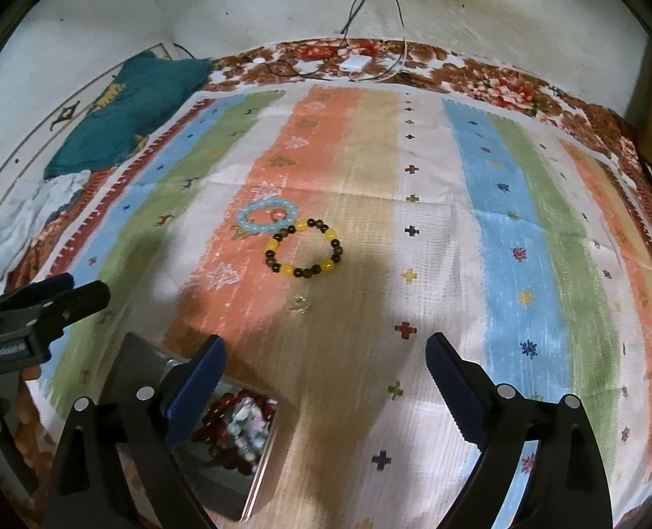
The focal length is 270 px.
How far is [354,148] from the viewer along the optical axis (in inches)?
15.38

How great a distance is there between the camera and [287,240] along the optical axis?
11.48 inches

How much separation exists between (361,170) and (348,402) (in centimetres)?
29.6

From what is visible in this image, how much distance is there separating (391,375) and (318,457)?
9.0 centimetres

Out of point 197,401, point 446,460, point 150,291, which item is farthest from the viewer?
point 150,291

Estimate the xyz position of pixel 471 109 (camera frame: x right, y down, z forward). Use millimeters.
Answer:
(349, -377, 484)

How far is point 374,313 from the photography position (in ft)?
0.77

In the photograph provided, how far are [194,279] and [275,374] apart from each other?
0.14 m

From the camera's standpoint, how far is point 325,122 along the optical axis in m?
0.45

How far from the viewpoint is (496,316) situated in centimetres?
21.8

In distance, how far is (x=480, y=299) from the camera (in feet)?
0.75

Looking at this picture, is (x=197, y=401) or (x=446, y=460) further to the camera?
(x=446, y=460)

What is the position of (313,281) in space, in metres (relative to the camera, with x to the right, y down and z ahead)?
(-0.012, 0.016, 0.260)

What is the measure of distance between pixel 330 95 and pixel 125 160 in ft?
1.72

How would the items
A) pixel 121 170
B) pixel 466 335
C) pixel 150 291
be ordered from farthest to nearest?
pixel 121 170 > pixel 150 291 > pixel 466 335

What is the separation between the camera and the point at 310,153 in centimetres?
39.1

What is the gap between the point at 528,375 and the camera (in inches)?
7.04

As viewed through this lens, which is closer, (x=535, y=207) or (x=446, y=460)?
(x=446, y=460)

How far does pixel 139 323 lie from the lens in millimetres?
238

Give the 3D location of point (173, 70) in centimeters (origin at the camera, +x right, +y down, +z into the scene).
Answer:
(-53.3, -67.8, 61.7)

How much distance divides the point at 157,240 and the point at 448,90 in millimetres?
743

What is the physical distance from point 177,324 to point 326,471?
0.20 metres

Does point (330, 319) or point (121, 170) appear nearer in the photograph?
point (330, 319)
